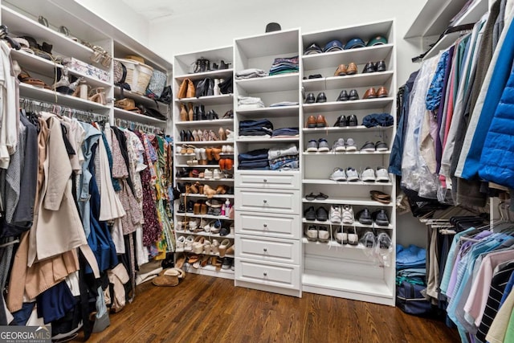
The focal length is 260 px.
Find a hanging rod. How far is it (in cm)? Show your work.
Pixel: (62, 110)
Edge pixels: (19, 101), (108, 119)
Span in the image = √((108 - 19)² + (119 - 101)²) = 91 px
True span ≈ 62.8 cm
Depth = focal length × true span / span in the image = 260 × 62.8 / 91 = 179.4 cm
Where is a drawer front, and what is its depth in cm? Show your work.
Pixel: (268, 249)
Edge pixels: (235, 245), (300, 253)
Span in the image = √((300 - 235)² + (253 - 245)²) = 65 px
True span ≈ 54.6 cm
Depth = focal length × true span / span in the image = 260 × 54.6 / 65 = 218.4 cm
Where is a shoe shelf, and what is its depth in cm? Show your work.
Pixel: (50, 67)
Edge pixels: (10, 55), (110, 86)
Span in the image = √((110 - 10)² + (86 - 55)²) = 105 px
True span ≈ 69.5 cm
Depth = focal length × true span / span in the image = 260 × 69.5 / 105 = 172.1 cm
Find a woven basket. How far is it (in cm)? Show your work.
Pixel: (137, 75)
Edge pixels: (129, 59), (144, 92)
Span in the image = √((144 - 129)² + (92 - 59)²) = 36 px
True span ≈ 32.1 cm
Depth = focal length × true span / span in the image = 260 × 32.1 / 36 = 231.8 cm
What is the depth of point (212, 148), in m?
2.424
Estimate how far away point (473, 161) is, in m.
1.034
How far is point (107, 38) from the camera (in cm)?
215.2
